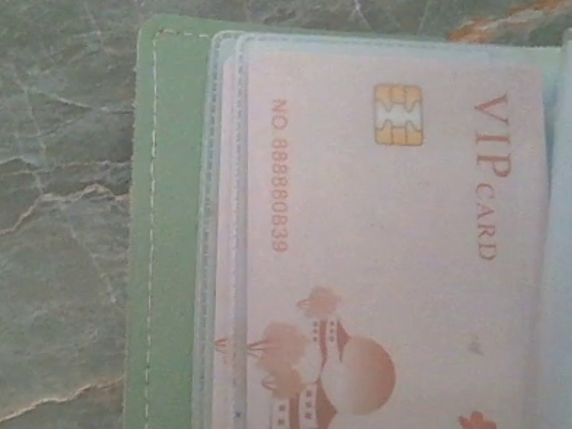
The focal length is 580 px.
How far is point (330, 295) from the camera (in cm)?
9.8
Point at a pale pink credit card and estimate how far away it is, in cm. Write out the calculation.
Position in the image: (396, 168)
Edge pixels: (246, 302), (533, 315)
Size in the image = √((533 − 246)² + (315 − 302)²) = 287 px
Physical size ≈ 4.9 cm
Depth = focal length × physical size / size in the image = 580 × 4.9 / 287 = 9.9 cm
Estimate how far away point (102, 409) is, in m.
0.10
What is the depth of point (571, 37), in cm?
11.0
